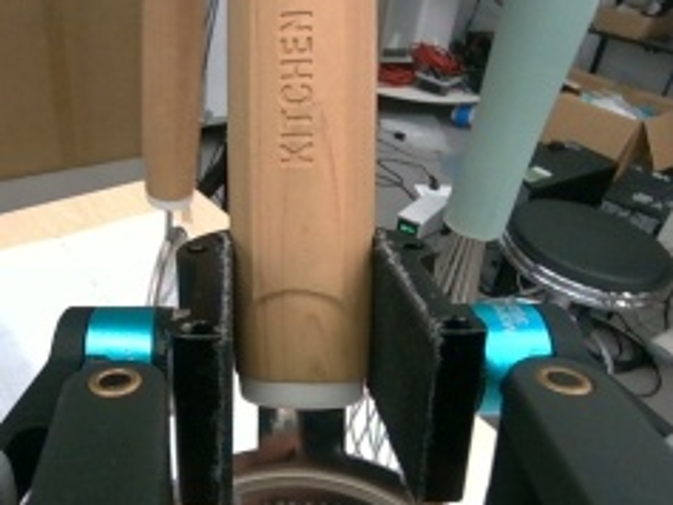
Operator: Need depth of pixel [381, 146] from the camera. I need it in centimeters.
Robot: Depth: 273.8 centimeters.
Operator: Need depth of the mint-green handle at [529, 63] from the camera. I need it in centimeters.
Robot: Depth: 20.0 centimeters.
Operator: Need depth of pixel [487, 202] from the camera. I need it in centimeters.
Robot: Depth: 23.1 centimeters.
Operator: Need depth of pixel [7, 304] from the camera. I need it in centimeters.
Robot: Depth: 54.4 centimeters.
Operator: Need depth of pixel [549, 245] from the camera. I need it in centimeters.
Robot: Depth: 127.7 centimeters.
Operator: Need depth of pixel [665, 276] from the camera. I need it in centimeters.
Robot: Depth: 126.2 centimeters.
